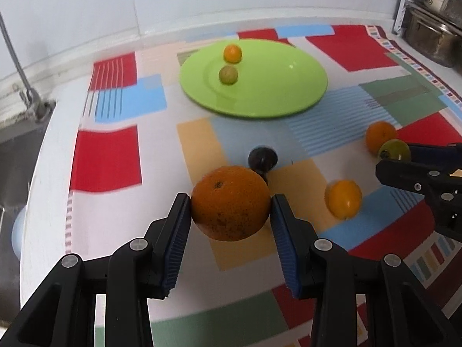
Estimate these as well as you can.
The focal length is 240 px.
Does the large orange at column 232, row 197 measure more than 6 cm in width?
No.
Considering only the image's vertical axis, to reach the large orange at column 232, row 197, which way does the green plate at column 282, row 80 need to move?
Down.
With respect to the camera, is the green plate at column 282, row 80 moved farther or closer when it's brought to the large orange at column 232, row 197?
Closer.
